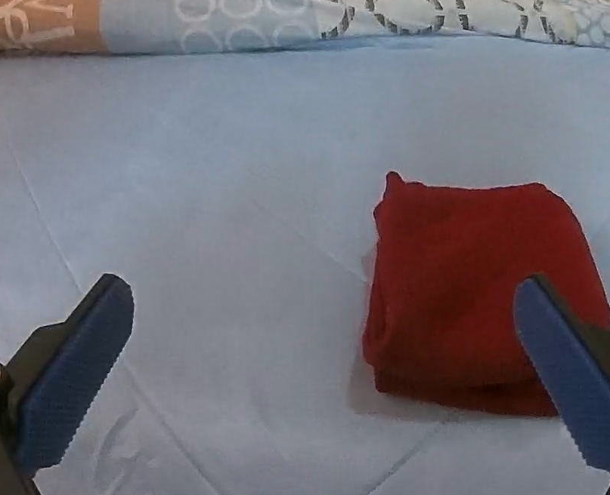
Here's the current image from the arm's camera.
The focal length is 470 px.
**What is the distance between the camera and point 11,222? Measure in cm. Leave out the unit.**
55

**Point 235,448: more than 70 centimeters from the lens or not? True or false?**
False.

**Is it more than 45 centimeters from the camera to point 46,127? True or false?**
True.

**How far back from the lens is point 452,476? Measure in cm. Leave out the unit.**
33

